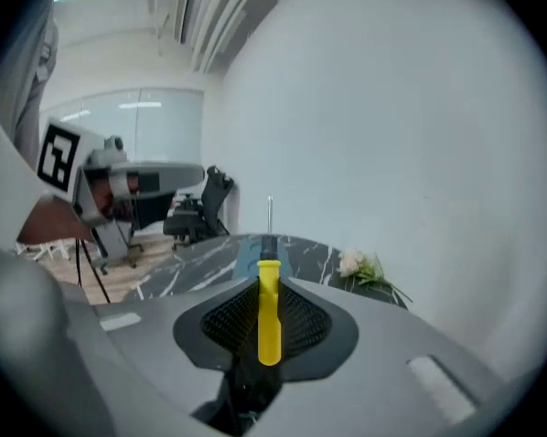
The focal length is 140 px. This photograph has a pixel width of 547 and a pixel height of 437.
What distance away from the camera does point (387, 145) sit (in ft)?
1.083

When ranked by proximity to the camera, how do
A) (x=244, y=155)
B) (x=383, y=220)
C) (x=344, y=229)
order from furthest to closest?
(x=244, y=155) → (x=344, y=229) → (x=383, y=220)

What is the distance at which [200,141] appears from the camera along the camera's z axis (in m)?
1.948

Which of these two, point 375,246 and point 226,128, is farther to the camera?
point 226,128

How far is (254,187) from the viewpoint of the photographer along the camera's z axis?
1091 millimetres

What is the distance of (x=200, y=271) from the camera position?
384 millimetres

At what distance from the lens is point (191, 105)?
1.623 m

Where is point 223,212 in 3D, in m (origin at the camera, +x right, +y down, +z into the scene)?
(-0.735, -0.085, 1.970)

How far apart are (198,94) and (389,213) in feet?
9.274

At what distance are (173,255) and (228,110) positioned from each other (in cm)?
175.0

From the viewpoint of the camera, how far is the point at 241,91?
3.507 ft

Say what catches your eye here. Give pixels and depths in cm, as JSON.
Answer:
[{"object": "screwdriver", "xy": [268, 314], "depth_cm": 9.8}, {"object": "teal box", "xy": [251, 250], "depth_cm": 41.1}]

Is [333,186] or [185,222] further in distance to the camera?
[185,222]

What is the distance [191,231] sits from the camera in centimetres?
119.1

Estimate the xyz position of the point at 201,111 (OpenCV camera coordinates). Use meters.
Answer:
(-1.179, -1.735, 1.752)

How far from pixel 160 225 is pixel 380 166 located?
8.814 feet

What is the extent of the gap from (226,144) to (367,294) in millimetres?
1846

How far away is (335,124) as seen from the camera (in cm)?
45.7
